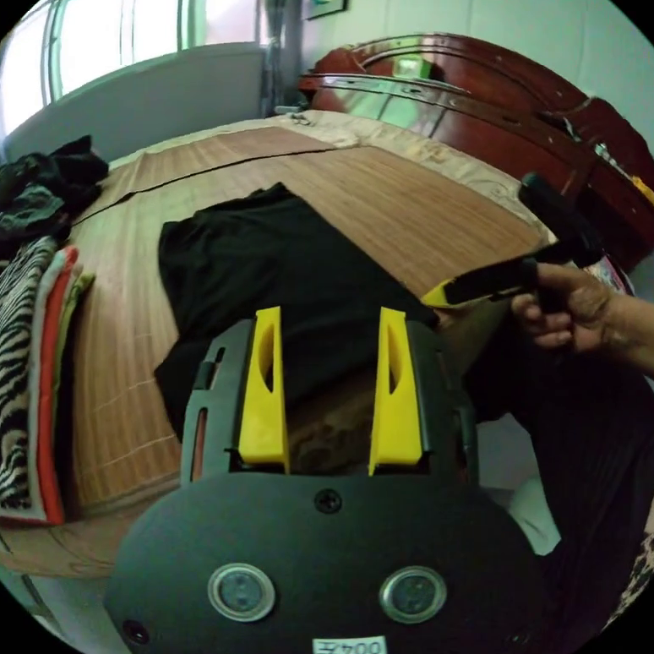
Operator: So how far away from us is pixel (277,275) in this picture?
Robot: 30.0 centimetres.
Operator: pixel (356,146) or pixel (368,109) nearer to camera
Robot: Pixel (356,146).
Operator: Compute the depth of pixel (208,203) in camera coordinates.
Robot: 44.5 centimetres.
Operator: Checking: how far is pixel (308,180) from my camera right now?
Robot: 52.5 centimetres.
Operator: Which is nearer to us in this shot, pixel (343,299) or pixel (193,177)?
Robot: Pixel (343,299).
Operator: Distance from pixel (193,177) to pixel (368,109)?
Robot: 99.1 centimetres.
